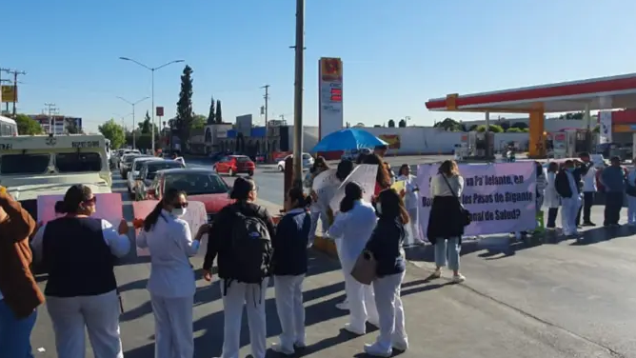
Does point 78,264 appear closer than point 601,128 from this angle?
Yes

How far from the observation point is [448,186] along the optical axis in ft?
30.8

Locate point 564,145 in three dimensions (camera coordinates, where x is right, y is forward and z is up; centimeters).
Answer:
(1810, 4924, 261)

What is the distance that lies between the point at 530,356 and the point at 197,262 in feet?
19.2

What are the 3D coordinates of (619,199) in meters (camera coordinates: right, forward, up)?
(6.60, 14.84, -0.42)

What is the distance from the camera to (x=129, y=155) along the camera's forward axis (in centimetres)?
3928

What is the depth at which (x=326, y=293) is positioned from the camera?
874 centimetres

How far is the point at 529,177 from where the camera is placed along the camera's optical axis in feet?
43.7

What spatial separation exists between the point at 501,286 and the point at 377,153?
2.64 meters

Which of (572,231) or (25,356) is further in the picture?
(572,231)

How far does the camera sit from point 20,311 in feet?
13.3

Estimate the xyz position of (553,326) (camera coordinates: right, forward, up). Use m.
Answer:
(2.55, 7.36, -1.60)

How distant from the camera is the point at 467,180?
12.9 meters

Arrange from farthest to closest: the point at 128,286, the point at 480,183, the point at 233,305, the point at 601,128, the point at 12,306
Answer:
the point at 601,128 → the point at 480,183 → the point at 128,286 → the point at 233,305 → the point at 12,306

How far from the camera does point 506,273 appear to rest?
10.1 meters

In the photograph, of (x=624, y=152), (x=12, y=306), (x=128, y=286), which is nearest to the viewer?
(x=12, y=306)

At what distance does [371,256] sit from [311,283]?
3399mm

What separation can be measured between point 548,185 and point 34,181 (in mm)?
11011

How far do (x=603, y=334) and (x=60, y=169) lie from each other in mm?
9972

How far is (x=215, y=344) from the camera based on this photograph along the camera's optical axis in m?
6.48

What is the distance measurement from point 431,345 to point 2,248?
4320 millimetres

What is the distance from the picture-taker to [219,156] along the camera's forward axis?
198 ft

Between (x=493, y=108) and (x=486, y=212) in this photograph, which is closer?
(x=486, y=212)
